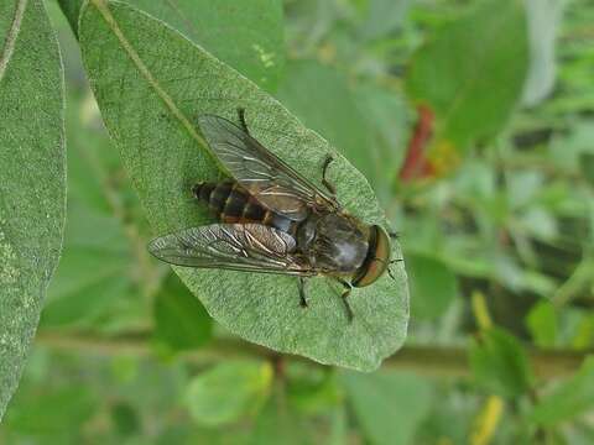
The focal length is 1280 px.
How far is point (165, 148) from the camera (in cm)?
15.3
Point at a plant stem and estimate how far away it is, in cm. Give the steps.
Location: (397, 361)
Edges: (36, 341), (581, 361)
Size in the image = √((581 − 36)² + (361 − 341)²) = 545 px
Physical size ≈ 10.0 cm
Distance = focal length × physical size / size in the image = 1280 × 10.0 / 545 = 23.5 cm
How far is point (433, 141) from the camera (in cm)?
24.5
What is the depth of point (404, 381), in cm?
28.2
